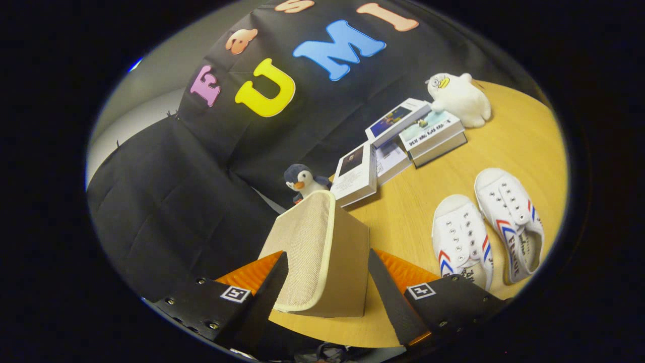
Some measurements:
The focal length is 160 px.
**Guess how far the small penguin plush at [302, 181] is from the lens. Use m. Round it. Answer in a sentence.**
The small penguin plush at [302, 181] is at a depth of 0.57 metres.

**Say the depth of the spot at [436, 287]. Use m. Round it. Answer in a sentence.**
The spot at [436, 287] sits 0.06 metres from the camera.

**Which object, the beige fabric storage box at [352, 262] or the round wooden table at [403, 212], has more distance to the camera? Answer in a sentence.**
Seen from the camera, of the beige fabric storage box at [352, 262] and the round wooden table at [403, 212] the further one is the round wooden table.

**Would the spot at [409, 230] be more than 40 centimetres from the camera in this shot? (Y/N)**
N

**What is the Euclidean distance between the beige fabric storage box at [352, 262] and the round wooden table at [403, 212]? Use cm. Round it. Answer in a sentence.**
The distance from the beige fabric storage box at [352, 262] to the round wooden table at [403, 212] is 17 centimetres.

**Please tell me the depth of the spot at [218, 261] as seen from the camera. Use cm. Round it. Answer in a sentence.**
The spot at [218, 261] appears at a camera distance of 72 centimetres.

